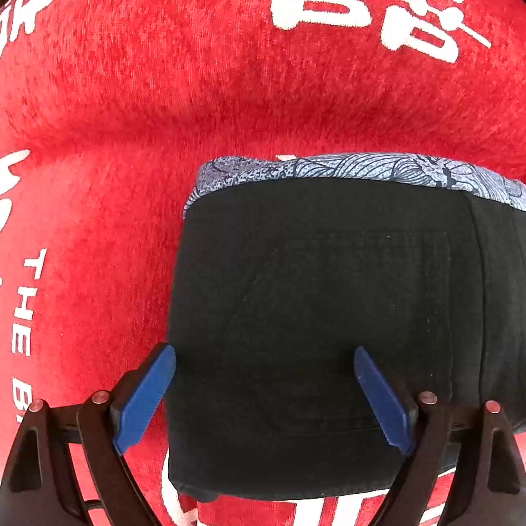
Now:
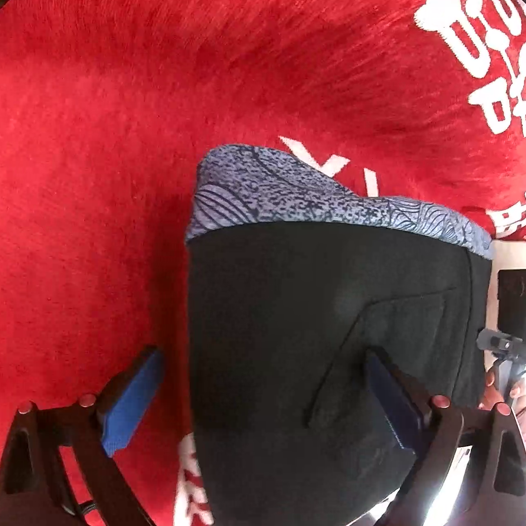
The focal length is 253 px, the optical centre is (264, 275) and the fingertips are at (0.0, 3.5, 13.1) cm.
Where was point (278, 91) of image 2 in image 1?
[264, 122]
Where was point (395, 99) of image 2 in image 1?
[335, 88]
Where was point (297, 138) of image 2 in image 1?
[291, 152]
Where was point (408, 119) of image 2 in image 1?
[366, 99]
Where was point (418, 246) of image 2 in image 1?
[354, 189]
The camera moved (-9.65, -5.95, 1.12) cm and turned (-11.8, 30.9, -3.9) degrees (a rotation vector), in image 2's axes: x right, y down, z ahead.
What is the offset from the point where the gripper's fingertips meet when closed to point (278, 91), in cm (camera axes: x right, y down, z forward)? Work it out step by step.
Same point in image 1: (264, 122)
Lens distortion: large, but it mostly cancels out here
Corrected for the turn = (264, 122) rotated by (11.8, -30.9, 3.9) degrees = (115, -3)
Shift in x = 115 − 278 = -163 px
Pixels from centre = 115 − 264 = -149 px
Depth = (focal length × move right − pixels from centre × move ahead) / shift = (253 × (-9.65) − (-149) × 1.12) / (-163) = (-2441.45 − (-166.88)) / (-163) = -2274.57 / (-163) = 14.0 cm
Right of the camera ≈ 1.0 cm
Down from the camera ≈ -12.6 cm
Offset = (right, down, depth) − fingertips = (1.0, -12.6, 14.0) − (0.0, 3.5, 13.1) = (1.0, -16.1, 0.9) cm
Would the fingertips close on that exact spot? no
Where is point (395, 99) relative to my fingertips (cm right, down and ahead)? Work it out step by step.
Same point in image 1: (335, 88)
Lens distortion: too large to triangulate
Depth ≈ 12.1 cm
Right of the camera ≈ 8.7 cm
Down from the camera ≈ -11.8 cm
Offset = (right, down, depth) − fingertips = (8.7, -11.8, 12.1) − (0.0, 3.5, 13.1) = (8.7, -15.3, -1.0) cm
Would the fingertips close on that exact spot? no
